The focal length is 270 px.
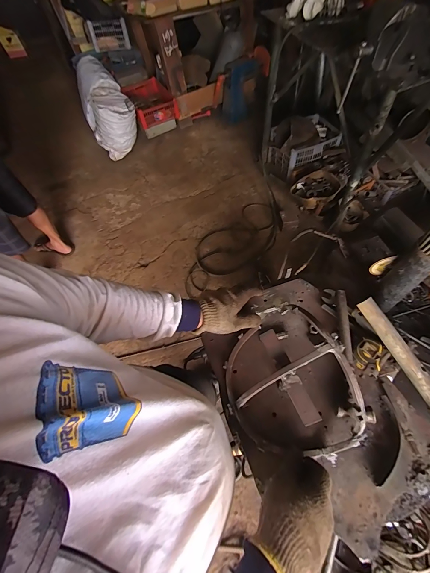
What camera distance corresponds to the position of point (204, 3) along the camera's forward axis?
1.443 meters

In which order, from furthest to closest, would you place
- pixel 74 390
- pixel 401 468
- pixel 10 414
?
pixel 401 468 → pixel 74 390 → pixel 10 414

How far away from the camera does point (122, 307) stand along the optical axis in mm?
437

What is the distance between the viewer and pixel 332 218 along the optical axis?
1461mm

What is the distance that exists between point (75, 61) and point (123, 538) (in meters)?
2.615

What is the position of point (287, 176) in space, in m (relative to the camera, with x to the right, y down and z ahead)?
(0.481, -0.751, 1.689)

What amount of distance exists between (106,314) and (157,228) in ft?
4.351

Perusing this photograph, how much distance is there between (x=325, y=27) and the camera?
3.144ft

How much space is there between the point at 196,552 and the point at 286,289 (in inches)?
17.05

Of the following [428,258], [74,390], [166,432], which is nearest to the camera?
[74,390]

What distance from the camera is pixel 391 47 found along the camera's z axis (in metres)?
0.713

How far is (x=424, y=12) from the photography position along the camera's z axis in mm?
681

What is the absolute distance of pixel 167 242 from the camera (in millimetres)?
1626

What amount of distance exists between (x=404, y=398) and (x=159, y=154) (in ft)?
6.524

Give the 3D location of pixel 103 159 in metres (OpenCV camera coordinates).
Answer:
(-0.798, -0.945, 1.896)

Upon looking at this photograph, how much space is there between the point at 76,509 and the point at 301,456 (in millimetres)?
352

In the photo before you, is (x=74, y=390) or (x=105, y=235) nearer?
(x=74, y=390)

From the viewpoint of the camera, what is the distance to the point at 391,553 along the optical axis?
24.22 inches

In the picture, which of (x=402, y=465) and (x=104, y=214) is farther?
(x=104, y=214)

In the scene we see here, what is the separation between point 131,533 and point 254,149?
6.695 ft

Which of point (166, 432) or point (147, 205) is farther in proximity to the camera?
point (147, 205)

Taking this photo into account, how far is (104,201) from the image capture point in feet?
5.816

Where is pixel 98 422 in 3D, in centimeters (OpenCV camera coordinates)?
(-9.3, 10.5, 24.5)
